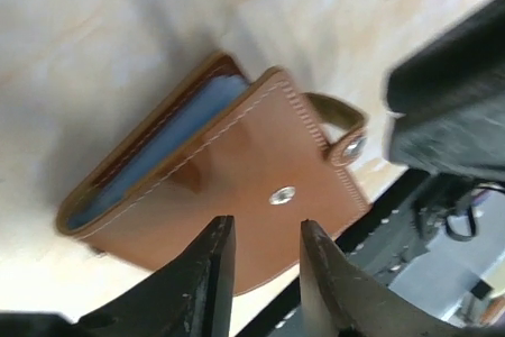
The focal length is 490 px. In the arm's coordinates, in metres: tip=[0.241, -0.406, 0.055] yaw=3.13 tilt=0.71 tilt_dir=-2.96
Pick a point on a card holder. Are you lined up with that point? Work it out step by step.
Card holder: pixel (229, 170)
Spot straight below the gripper: (228, 199)
Offset right in the image ≈ 0.001 m
Offset up in the image ≈ 0.013 m
Image right, in the arm's axes = (cos(yaw), sin(yaw)) = (cos(3.13), sin(3.13)) = (-1.000, 0.012)
Image up, in the arm's axes = (-sin(yaw), cos(yaw)) = (-0.012, -1.000)
Move = offset right × image right + offset up × image up = 0.001 × (-1.000, 0.012) + 0.013 × (-0.012, -1.000) = (-0.001, -0.013) m
Goal = tip + move = (0.241, -0.406) + (-0.001, -0.013) = (0.240, -0.419) m
Distance to move = √((-0.001)² + (-0.013)²) = 0.013 m
Lined up (within 0.02 m)? 0.013 < 0.02, so yes
